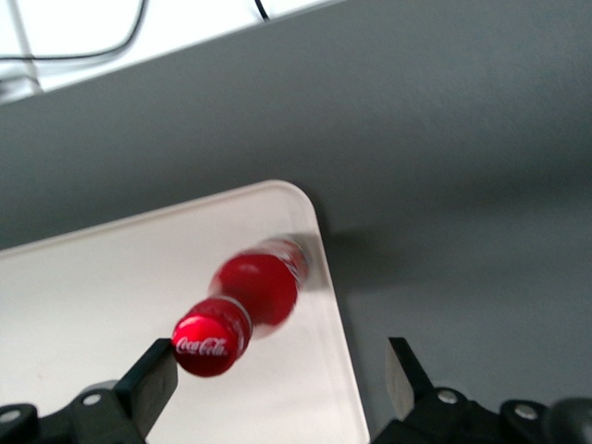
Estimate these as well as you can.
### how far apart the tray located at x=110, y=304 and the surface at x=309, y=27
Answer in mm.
310 mm

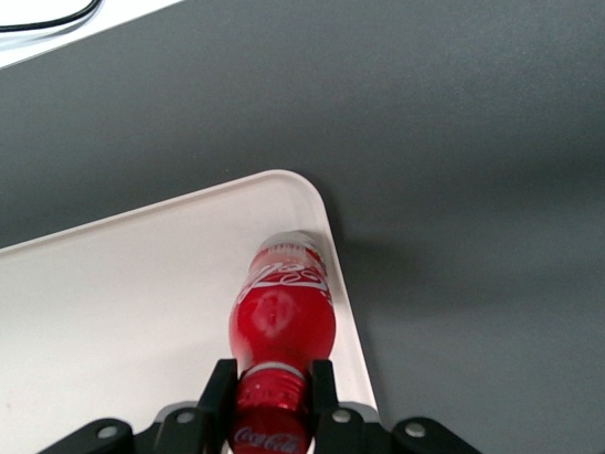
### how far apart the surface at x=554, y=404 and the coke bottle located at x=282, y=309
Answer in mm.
237 mm

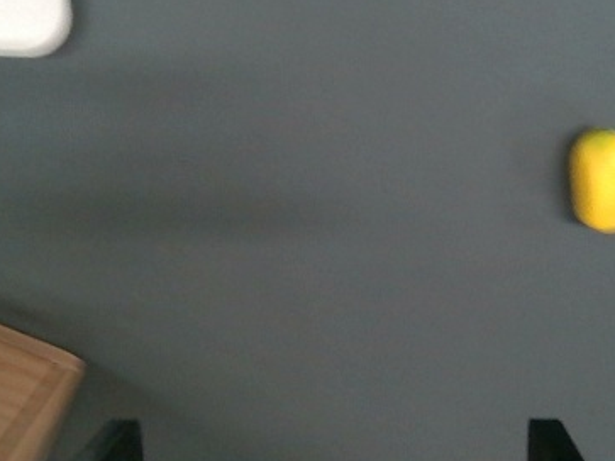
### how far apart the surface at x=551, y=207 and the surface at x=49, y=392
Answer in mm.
435 mm

